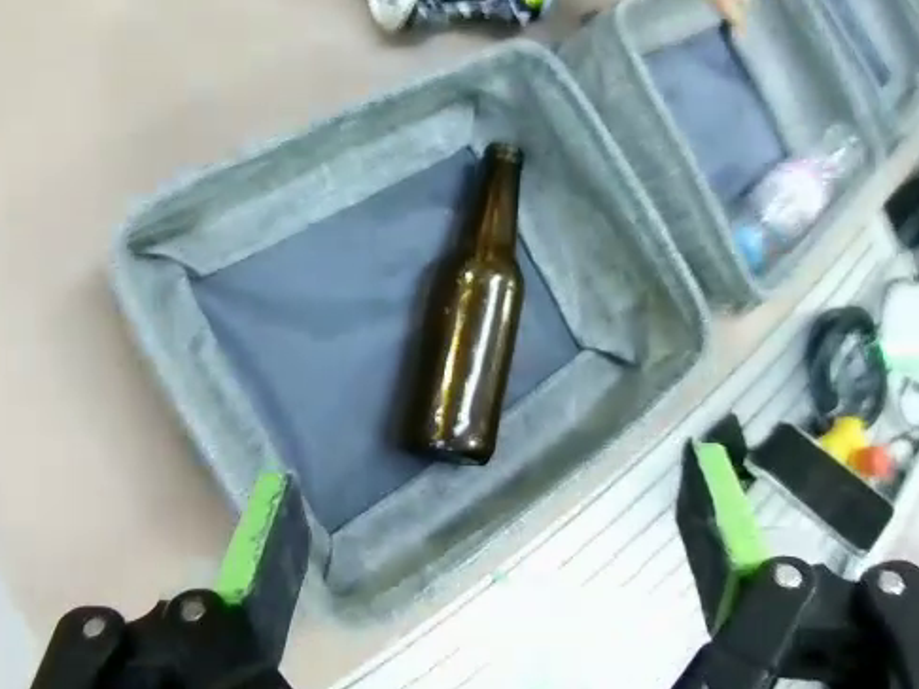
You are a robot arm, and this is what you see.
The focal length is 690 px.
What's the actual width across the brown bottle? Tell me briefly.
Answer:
0.048 meters wide.
